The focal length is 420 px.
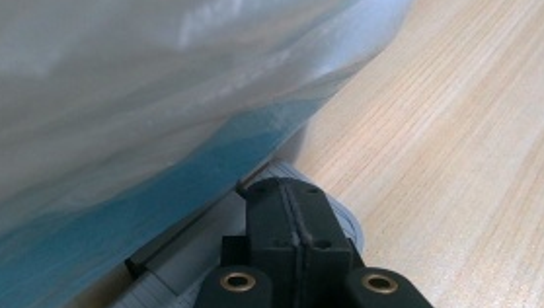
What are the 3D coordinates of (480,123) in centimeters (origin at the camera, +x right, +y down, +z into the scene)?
(7.8, -1.1, 16.6)

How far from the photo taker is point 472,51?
19.7 cm

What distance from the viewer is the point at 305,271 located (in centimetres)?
7.3

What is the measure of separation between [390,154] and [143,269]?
3.83 inches

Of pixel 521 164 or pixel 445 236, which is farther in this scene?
pixel 521 164

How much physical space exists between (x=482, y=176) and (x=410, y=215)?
0.033 metres

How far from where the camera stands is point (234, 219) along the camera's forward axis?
102 mm

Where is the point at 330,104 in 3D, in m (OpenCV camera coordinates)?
(0.023, -0.019, 0.170)

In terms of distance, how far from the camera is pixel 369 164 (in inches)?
5.89

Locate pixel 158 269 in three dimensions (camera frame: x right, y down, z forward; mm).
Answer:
(-25, 26, 91)

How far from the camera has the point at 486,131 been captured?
0.535 feet

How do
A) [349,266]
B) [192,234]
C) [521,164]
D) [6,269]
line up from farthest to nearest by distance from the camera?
[521,164]
[192,234]
[349,266]
[6,269]

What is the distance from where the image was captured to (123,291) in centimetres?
8.9

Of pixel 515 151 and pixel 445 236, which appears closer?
pixel 445 236

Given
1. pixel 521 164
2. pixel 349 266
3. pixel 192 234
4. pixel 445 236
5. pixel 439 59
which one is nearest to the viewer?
pixel 349 266

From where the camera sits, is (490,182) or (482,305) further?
(490,182)

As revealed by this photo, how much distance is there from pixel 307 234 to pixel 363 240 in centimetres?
5.5

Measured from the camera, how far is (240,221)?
0.101 meters

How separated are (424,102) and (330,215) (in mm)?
104

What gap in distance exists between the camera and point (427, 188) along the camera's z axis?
0.472ft

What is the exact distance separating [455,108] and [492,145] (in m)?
0.021

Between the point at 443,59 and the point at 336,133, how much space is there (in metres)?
0.069

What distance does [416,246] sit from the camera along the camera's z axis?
5.06 inches
